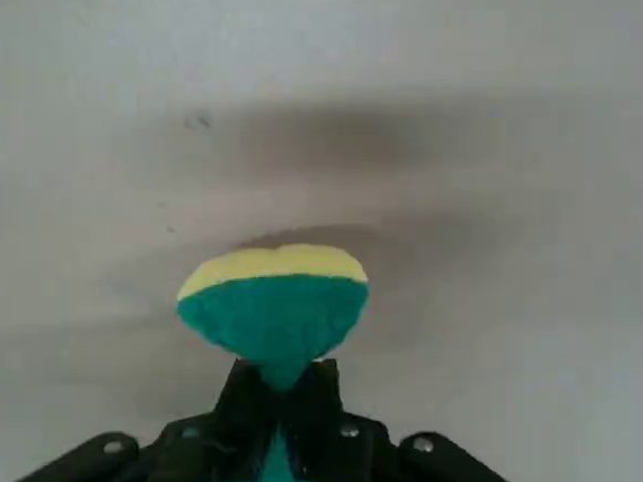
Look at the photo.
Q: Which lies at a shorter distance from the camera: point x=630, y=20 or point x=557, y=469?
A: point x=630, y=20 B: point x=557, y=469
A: A
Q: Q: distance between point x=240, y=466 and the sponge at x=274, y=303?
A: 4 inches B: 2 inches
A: B
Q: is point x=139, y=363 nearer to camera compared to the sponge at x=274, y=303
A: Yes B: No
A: B
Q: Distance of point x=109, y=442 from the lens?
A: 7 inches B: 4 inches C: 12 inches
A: B
